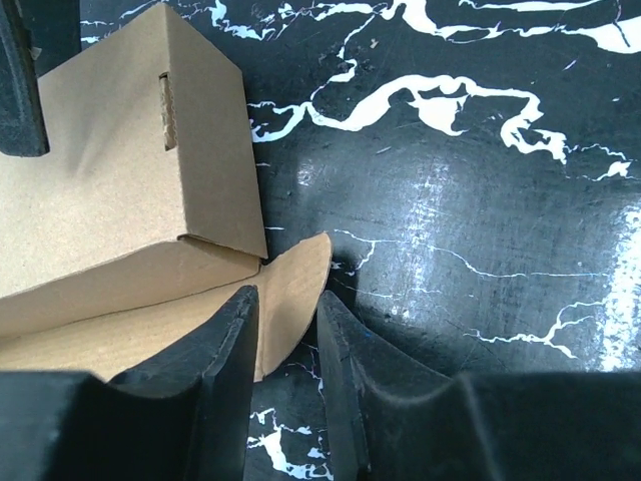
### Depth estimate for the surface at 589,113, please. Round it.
0.15 metres

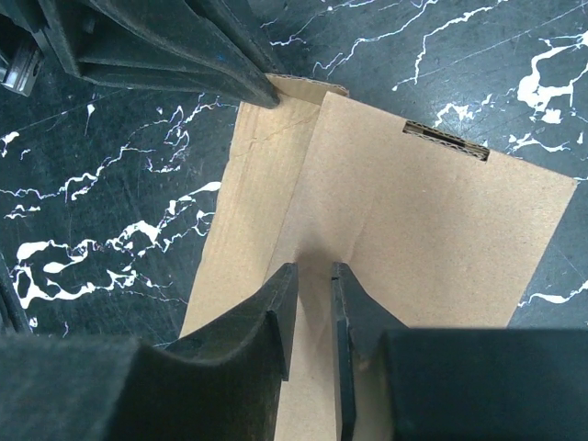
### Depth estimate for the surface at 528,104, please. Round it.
0.17 metres

